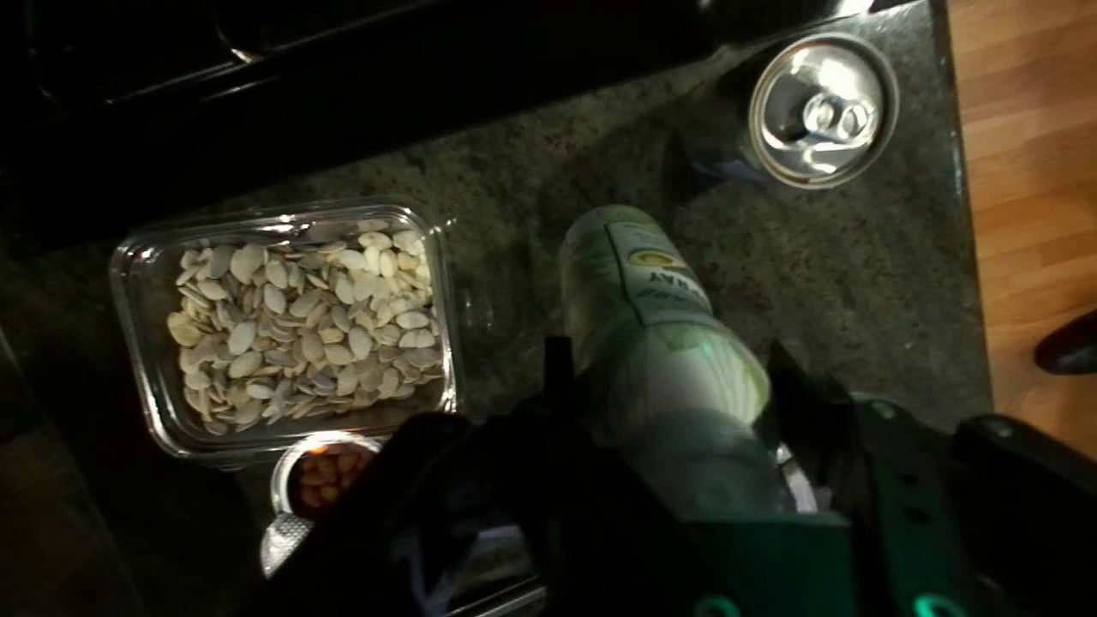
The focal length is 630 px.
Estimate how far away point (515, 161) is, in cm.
39.1
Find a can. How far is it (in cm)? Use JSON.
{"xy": [786, 122], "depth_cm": 23.8}
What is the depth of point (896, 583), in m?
0.07
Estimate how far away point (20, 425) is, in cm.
42.1
